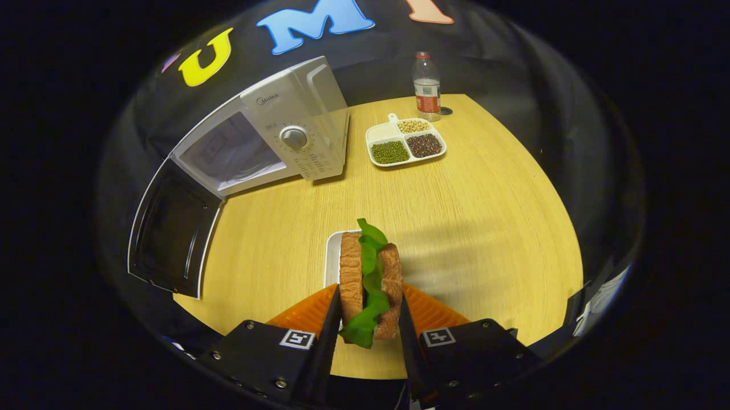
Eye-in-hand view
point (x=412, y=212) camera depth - 28.1 cm
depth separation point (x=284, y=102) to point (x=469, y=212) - 6.8 cm
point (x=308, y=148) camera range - 27.1 cm
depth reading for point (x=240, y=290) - 27.9 cm
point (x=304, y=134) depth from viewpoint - 24.4 cm
